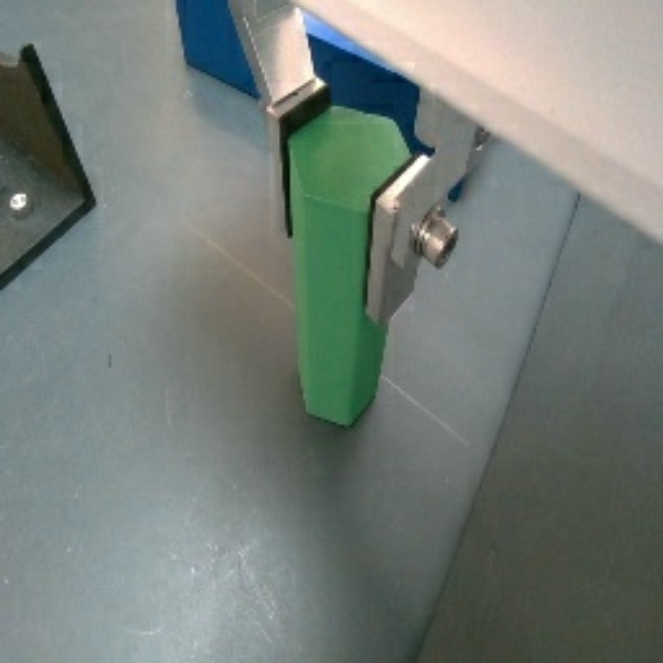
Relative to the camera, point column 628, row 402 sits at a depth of 157 millimetres.
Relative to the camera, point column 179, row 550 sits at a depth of 169 millimetres.
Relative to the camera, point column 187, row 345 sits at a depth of 211 millimetres.
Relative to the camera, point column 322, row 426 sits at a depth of 195 millimetres.
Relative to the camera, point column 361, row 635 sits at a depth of 159 millimetres.
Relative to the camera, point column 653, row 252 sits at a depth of 196 millimetres.
